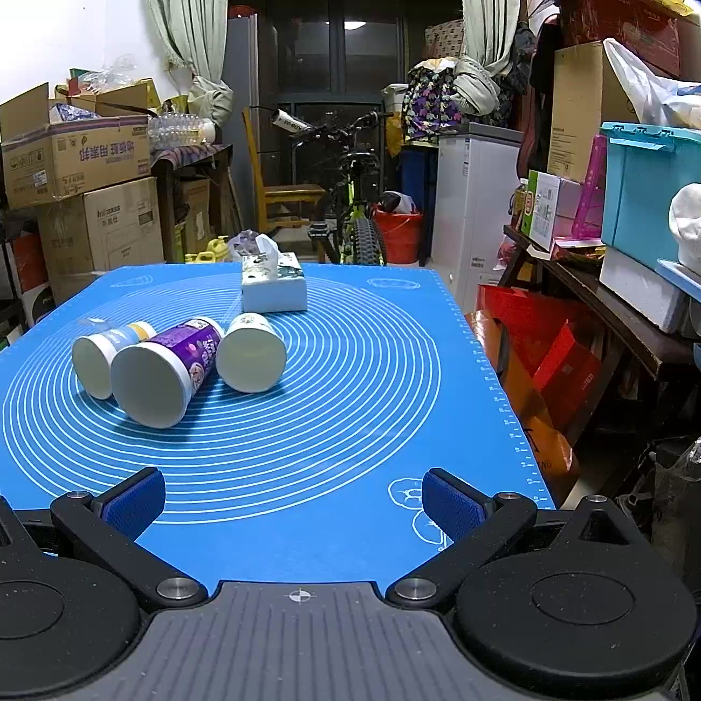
<question>Before I pick it up, is the white cup at pixel <251, 354> wider than 1.6 in? Format: JSON</question>
<answer>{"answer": true}</answer>
<question>Which of the tissue box at pixel <284, 293> or the white cup at pixel <251, 354> is the shorter distance from the camera? Format: JSON</question>
<answer>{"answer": "white cup"}</answer>
<question>Estimate the real-world distance between the tissue box at pixel <284, 293> and the white cup at pixel <251, 354>. Measure in inches. No need to be exact. Format: JSON</question>
<answer>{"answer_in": 8}</answer>
